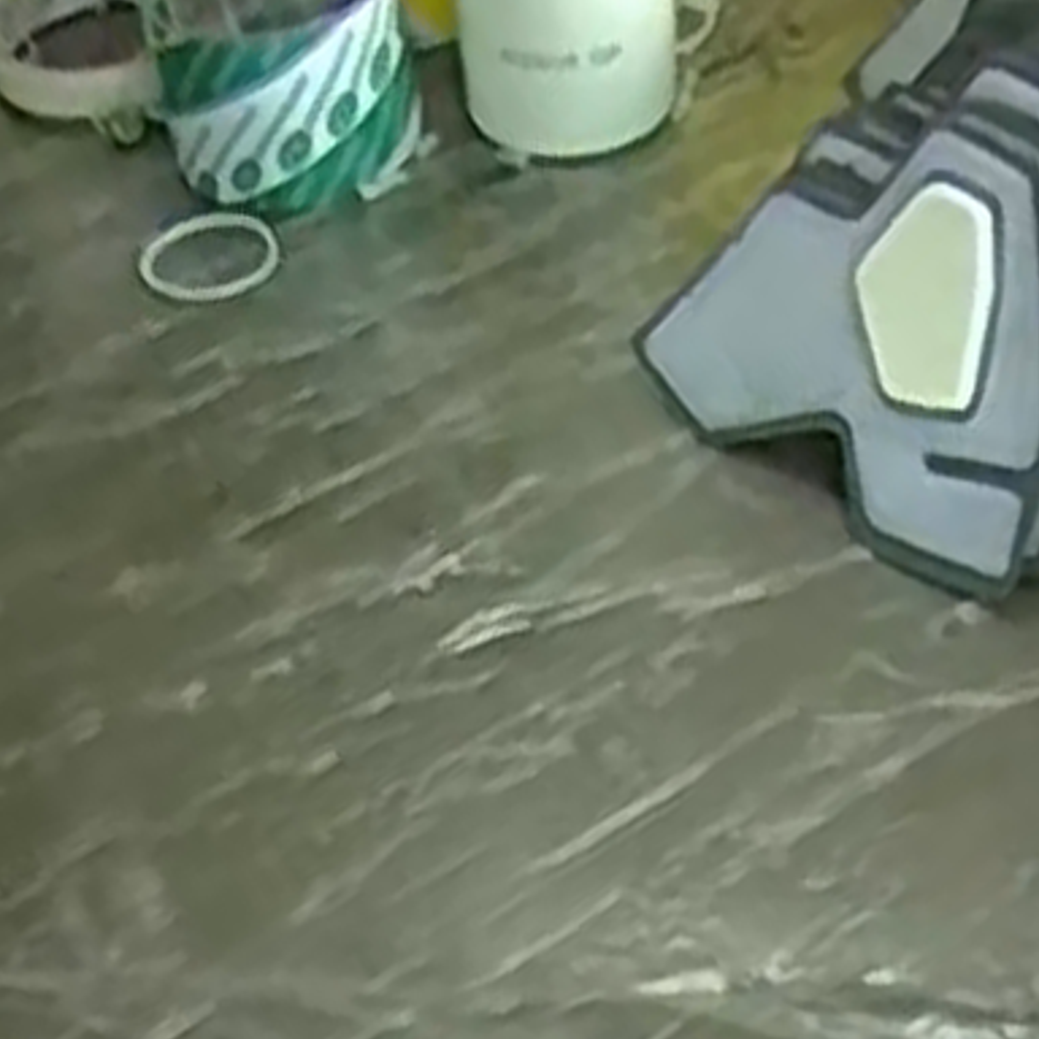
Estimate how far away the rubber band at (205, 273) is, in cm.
66.1
